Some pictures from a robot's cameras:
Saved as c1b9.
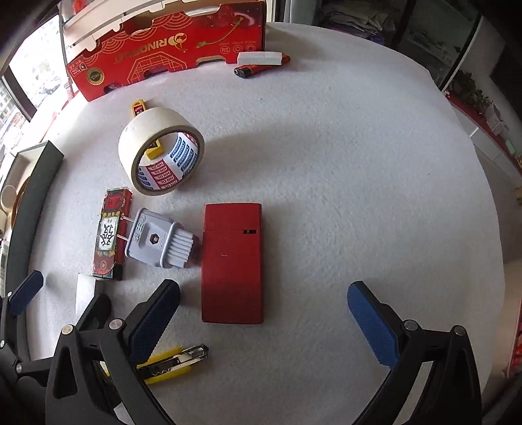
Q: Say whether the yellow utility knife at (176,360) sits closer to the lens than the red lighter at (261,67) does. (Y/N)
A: Y
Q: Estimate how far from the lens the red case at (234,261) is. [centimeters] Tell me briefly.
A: It's about 10.5 centimetres away.
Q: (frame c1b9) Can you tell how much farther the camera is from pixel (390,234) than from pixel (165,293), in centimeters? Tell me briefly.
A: Around 3.2 centimetres, I think.
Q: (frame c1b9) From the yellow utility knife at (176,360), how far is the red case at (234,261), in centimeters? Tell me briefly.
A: Just about 7.1 centimetres.
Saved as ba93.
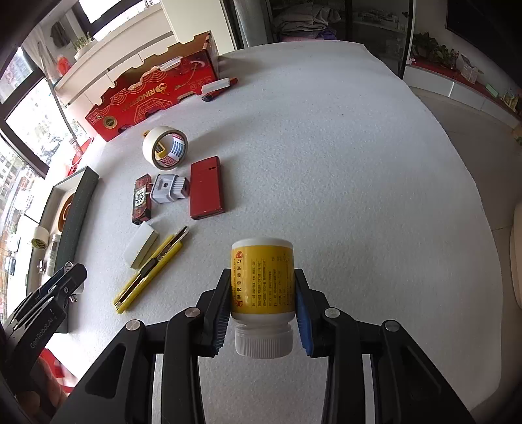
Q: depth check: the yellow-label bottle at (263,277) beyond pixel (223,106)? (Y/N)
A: N
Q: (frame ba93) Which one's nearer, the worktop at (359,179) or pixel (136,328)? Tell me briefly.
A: Pixel (136,328) sits closer.
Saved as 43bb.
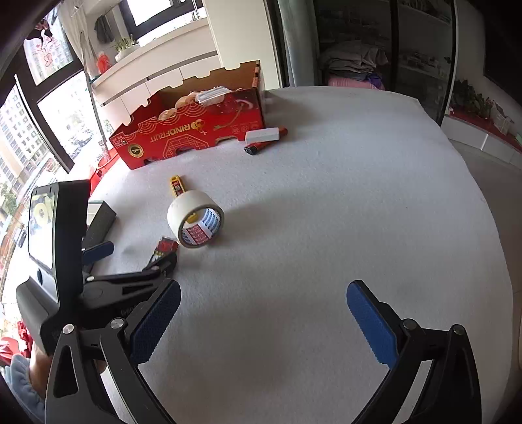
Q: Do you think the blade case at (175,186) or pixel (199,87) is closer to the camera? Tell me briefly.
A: Looks like the blade case at (175,186).
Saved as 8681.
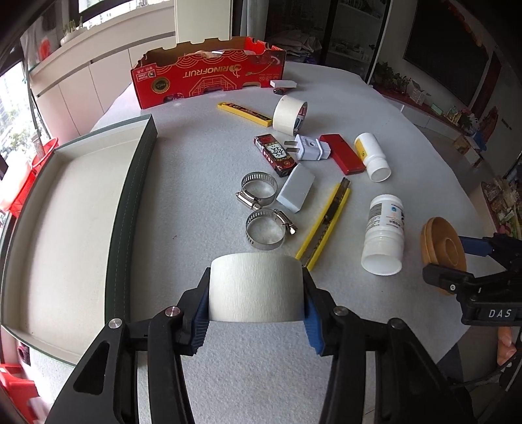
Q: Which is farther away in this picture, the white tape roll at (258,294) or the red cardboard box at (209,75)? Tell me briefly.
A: Looks like the red cardboard box.
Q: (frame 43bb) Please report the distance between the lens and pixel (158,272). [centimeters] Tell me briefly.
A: Close to 15.2 centimetres.
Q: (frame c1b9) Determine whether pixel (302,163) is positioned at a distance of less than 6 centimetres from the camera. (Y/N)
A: N
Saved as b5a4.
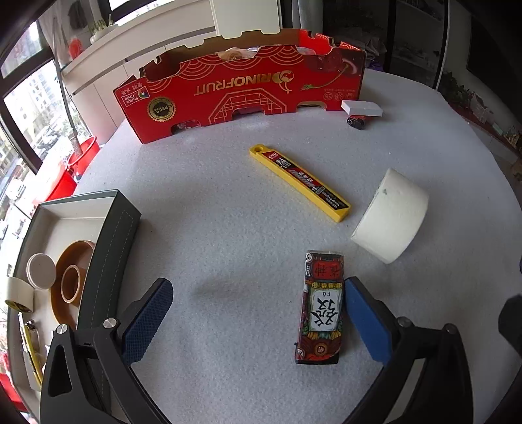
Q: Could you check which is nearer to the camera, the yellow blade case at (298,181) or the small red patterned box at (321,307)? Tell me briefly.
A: Should be the small red patterned box.
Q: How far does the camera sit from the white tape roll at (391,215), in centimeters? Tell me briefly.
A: The depth is 8.2 centimetres.
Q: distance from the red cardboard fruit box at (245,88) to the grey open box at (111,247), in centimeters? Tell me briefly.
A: Somewhere around 19.6 centimetres.
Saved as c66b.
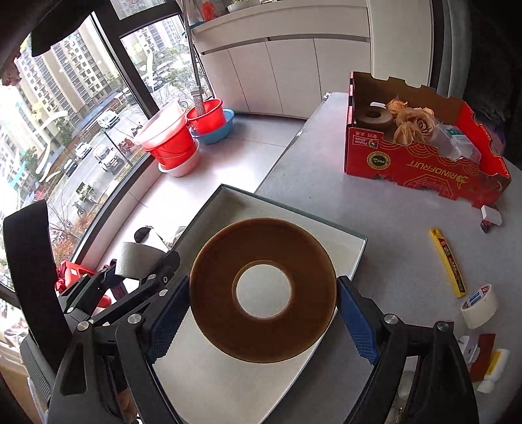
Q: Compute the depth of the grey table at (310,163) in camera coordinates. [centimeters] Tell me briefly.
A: The depth is 30.8 centimetres.
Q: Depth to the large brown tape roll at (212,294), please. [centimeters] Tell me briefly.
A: About 10.4 centimetres.
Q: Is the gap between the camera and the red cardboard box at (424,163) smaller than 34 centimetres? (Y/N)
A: Y
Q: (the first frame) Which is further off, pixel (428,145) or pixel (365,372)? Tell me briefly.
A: The more distant is pixel (428,145).
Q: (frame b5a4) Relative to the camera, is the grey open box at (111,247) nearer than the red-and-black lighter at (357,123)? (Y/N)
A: Y
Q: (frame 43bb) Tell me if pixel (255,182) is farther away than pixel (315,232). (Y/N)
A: Y
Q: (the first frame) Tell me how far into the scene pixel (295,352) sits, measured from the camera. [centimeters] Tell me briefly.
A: 9.9 centimetres from the camera.
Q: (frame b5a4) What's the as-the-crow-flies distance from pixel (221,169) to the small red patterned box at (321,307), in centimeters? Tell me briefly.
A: That's roughly 13.7 centimetres.
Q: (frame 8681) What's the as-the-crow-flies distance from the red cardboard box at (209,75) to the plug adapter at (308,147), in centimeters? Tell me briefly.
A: Roughly 24.2 centimetres.
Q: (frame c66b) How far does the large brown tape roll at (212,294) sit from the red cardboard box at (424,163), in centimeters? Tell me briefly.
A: About 28.2 centimetres, straight-line.
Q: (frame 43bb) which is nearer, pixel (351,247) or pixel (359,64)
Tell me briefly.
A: Pixel (351,247).
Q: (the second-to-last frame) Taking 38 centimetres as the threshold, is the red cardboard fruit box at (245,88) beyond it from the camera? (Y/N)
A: N
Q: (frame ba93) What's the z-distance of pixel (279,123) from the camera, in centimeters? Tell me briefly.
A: 23.0 centimetres or so.
